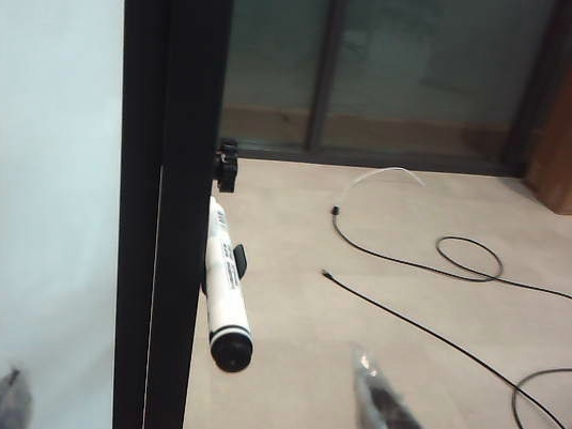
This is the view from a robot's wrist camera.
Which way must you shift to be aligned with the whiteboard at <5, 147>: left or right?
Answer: Left.
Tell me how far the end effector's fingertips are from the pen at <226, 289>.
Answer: 10.4 cm.
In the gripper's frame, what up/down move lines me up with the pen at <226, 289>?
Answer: Down by 5.8 cm.
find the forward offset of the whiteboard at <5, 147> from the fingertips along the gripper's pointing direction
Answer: 10.3 cm.
